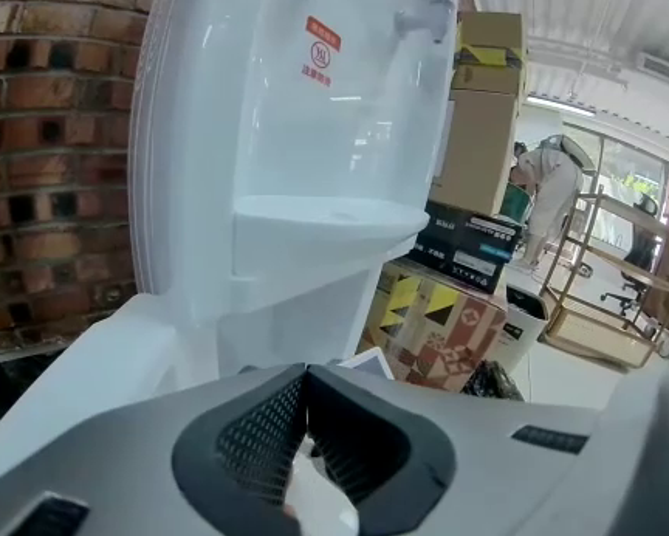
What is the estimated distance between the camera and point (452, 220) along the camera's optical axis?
47.0 centimetres

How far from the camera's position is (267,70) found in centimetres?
10.7

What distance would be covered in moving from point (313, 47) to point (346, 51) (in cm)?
3.6

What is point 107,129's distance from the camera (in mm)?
215

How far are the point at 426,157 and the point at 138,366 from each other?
318 mm

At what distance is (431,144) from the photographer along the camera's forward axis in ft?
0.812

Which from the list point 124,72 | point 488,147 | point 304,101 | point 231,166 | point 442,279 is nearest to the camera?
point 231,166

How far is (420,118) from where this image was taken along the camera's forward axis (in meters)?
0.236

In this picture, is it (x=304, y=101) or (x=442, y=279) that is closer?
(x=304, y=101)

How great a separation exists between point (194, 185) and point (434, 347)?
1.855 ft

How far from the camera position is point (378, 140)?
21.5 centimetres

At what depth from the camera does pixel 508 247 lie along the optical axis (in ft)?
1.368

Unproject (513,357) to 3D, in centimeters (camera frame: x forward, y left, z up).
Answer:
(61.9, -54.5, -28.2)

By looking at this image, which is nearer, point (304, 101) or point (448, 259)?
point (304, 101)

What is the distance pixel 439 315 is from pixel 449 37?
485 millimetres

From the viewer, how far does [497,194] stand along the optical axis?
37.2cm

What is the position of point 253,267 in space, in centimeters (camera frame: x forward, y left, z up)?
(12.1, 4.3, 0.0)

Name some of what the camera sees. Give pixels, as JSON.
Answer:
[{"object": "metal rack", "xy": [631, 270]}]
